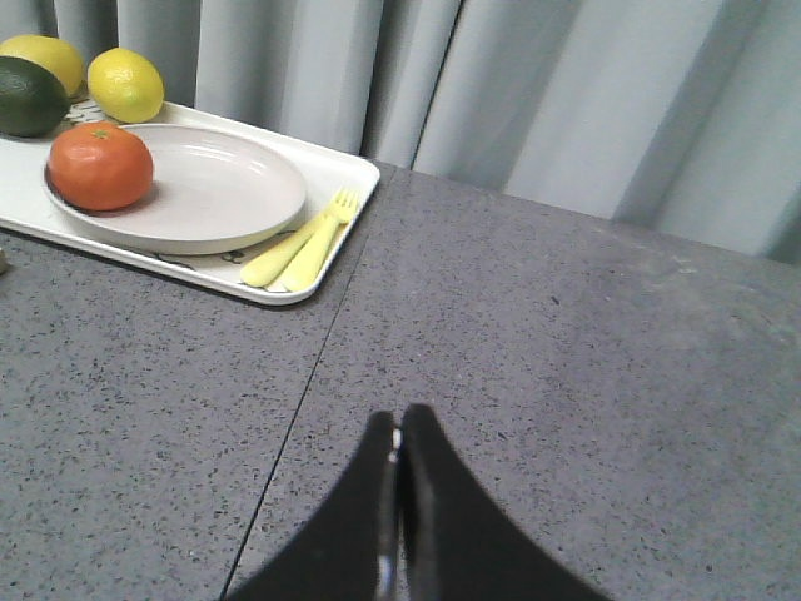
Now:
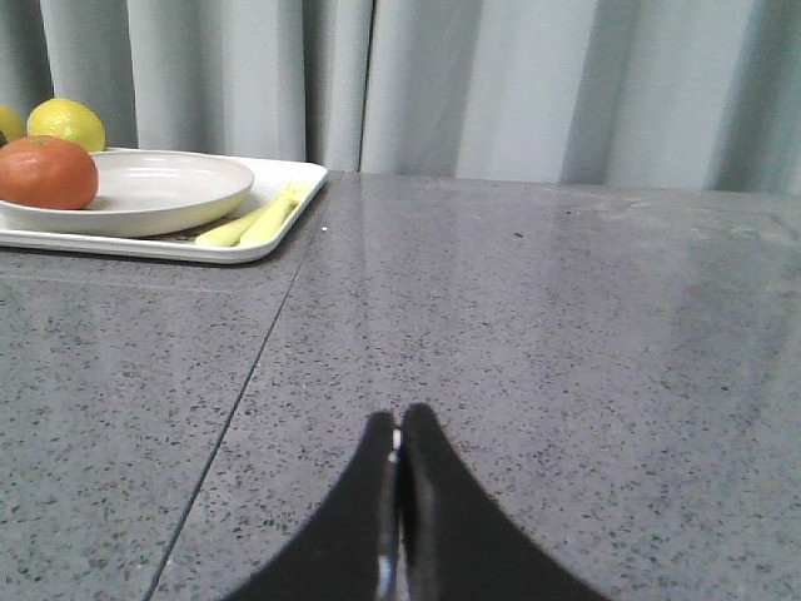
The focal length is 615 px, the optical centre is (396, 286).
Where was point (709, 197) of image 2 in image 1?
[758, 269]
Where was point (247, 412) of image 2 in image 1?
[264, 527]
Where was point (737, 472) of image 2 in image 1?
out of view
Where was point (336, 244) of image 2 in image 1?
[374, 286]
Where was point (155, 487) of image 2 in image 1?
out of view
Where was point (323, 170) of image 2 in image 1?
[376, 173]
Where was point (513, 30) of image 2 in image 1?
[602, 57]
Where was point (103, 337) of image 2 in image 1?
[143, 397]
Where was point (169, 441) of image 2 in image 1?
[192, 555]
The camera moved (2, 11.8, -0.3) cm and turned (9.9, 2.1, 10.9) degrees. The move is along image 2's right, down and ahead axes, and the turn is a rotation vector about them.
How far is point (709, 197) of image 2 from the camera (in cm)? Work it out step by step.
Match in image 1: (758, 269)
Lens distortion: small
With the camera's turn undone = (758, 269) rotated by (-9.9, -2.1, -10.9) degrees = (729, 309)
Parallax in y = 309 − 197 = 112 px
Pixels from centre = 309 − 286 = 23 px
Depth = (focal length × move down − pixels from centre × move ahead) / parallax = (615 × 11.8 − 23 × (-0.3)) / 112 = (7257 − (-6.9)) / 112 = 7263.9 / 112 = 64.9 cm
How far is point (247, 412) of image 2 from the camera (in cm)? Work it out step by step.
Match in image 1: (264, 527)
Lens distortion: small
With the camera's turn undone = (264, 527) rotated by (-9.9, -2.1, -10.9) degrees = (291, 688)
Parallax in y = 688 − 412 = 276 px
Pixels from centre = 688 − 286 = 402 px
Depth = (focal length × move down − pixels from centre × move ahead) / parallax = (615 × 11.8 − 402 × (-0.3)) / 276 = (7257 − (-120.6)) / 276 = 7377.6 / 276 = 26.7 cm
